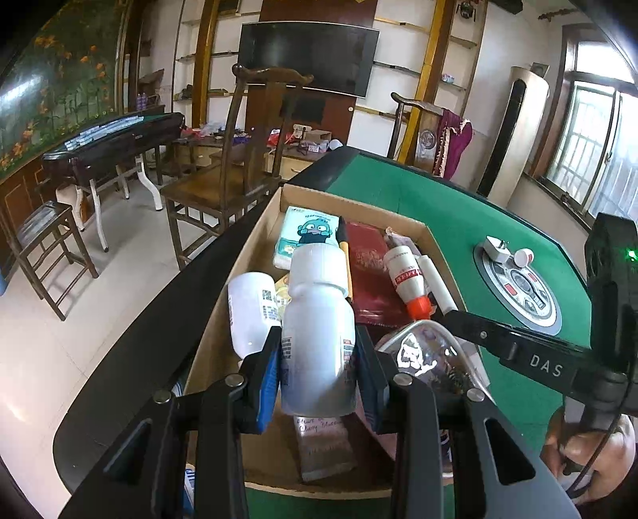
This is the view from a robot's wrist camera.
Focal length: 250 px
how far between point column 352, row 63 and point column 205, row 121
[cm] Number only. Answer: 169.4
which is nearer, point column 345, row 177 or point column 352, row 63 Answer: point column 345, row 177
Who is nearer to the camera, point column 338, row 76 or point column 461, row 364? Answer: point column 461, row 364
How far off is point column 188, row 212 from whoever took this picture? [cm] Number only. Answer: 96.1
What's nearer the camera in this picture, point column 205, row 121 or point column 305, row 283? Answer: point column 305, row 283
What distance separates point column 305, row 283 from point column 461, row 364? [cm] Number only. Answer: 11.0
